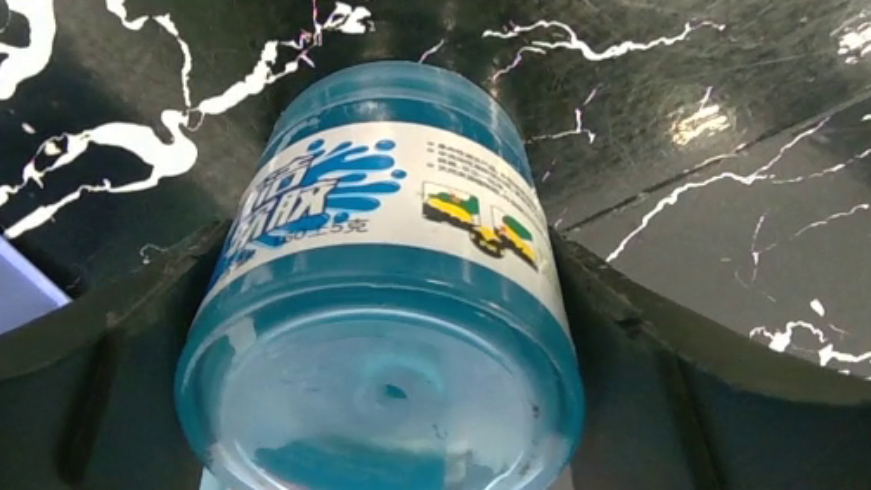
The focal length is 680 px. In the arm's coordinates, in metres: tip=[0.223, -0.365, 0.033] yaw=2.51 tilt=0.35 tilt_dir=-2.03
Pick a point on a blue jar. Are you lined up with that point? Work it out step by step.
Blue jar: pixel (388, 317)
Where the gripper would land: (390, 237)
Offset right in the picture: about 0.004 m
Offset up in the picture: about 0.029 m, ignoring height (the point only appears below the landing spot because of the viewpoint)
Picture right, in the arm's axes = (cos(yaw), sin(yaw)) = (cos(2.51), sin(2.51)) = (-0.807, 0.590)
Picture up, in the arm's axes = (-sin(yaw), cos(yaw)) = (-0.590, -0.807)
Move = offset right * picture right + offset up * picture up = 0.004 * (-0.807, 0.590) + 0.029 * (-0.590, -0.807) = (-0.020, -0.021) m
New position = tip + move = (0.223, -0.365) + (-0.020, -0.021) = (0.203, -0.386) m
Distance to move = sqrt((-0.020)^2 + (-0.021)^2) = 0.029 m
Lined up (within 0.02 m)? 0.029 >= 0.02, so no
